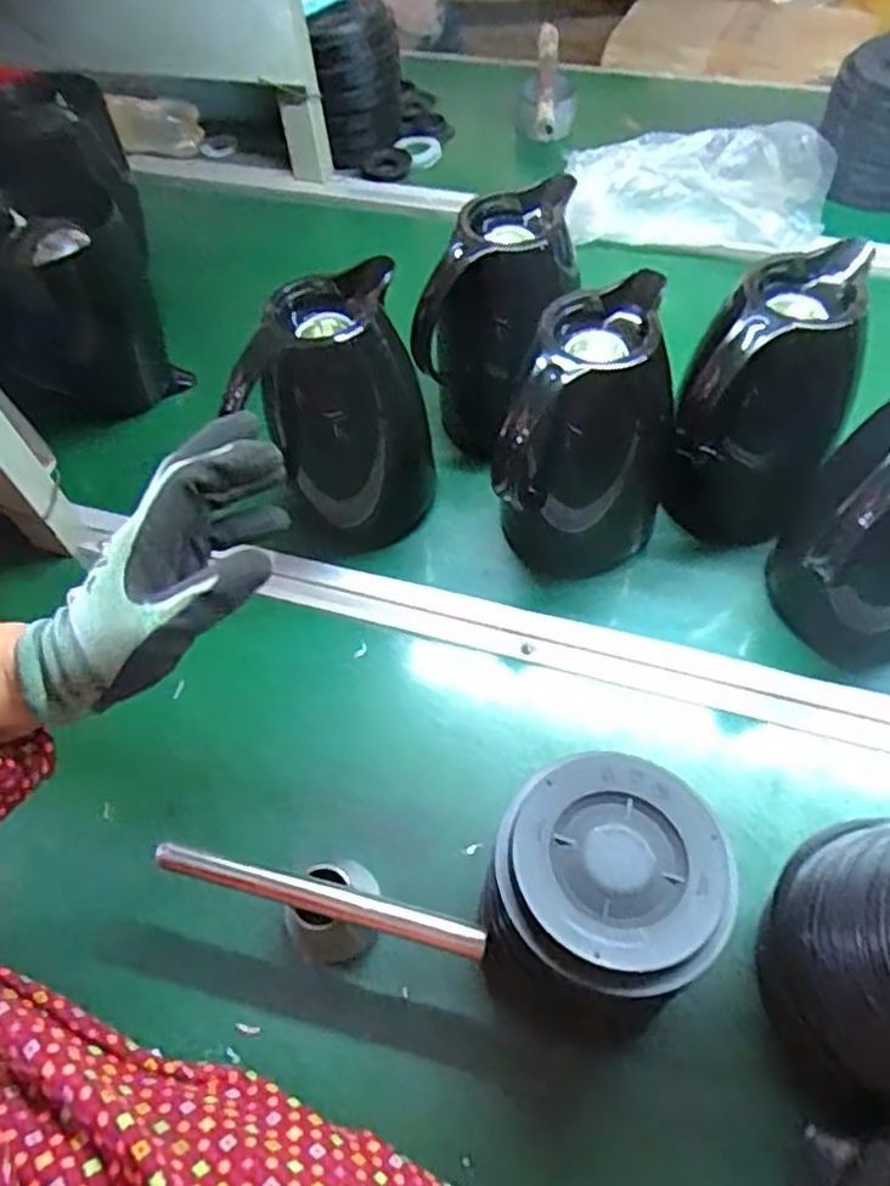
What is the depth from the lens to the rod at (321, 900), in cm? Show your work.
Edges: (155, 853), (486, 944)
True span across the line of sight ≈ 20.1 cm
Span in pixels = √((486 − 155)² + (944 − 853)²) = 343 px
Focal length ≈ 770 px
Depth = focal length × true span ÷ span in pixels = 770 × 20.1 ÷ 343 = 45.1 cm
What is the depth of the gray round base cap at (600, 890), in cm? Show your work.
Edges: (493, 878), (738, 880)
True span across the line of sight ≈ 12.6 cm
Span in pixels = √((738 − 493)² + (880 − 878)²) = 245 px
Depth = focal length × true span ÷ span in pixels = 770 × 12.6 ÷ 245 = 39.6 cm
